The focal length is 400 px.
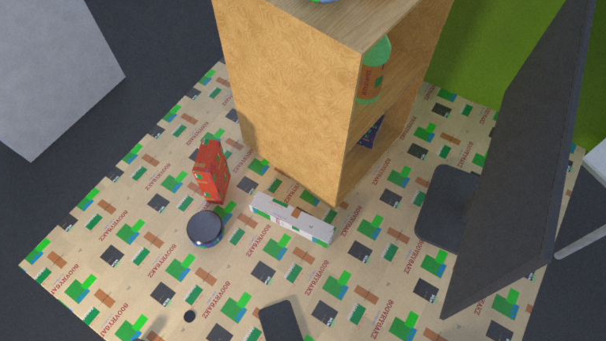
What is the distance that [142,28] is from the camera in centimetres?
227.1

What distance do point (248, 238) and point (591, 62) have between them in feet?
2.802

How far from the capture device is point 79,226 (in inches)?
37.59

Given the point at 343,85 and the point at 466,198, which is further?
the point at 466,198

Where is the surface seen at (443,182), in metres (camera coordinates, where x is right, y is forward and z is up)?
(0.347, 1.010, -0.029)

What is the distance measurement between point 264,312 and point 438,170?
54.9 cm

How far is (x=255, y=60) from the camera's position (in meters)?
0.728

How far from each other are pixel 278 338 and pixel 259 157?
44.5 cm

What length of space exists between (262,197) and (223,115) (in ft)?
0.991

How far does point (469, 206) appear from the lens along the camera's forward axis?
3.036 ft

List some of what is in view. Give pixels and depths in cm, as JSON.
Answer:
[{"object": "box", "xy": [293, 219], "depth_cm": 93.1}, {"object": "monitor", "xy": [515, 166], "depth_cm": 66.0}, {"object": "can", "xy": [205, 229], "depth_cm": 91.8}]

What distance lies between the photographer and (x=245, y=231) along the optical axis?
3.127ft

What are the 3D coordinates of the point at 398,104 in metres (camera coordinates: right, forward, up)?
(0.239, 1.015, 0.167)

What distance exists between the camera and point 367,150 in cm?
105.8

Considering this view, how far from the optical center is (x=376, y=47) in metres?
0.693

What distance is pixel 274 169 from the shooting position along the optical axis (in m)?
1.036

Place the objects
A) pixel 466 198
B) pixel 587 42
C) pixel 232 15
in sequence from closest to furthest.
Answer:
pixel 587 42
pixel 232 15
pixel 466 198

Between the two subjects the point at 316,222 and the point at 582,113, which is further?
the point at 582,113
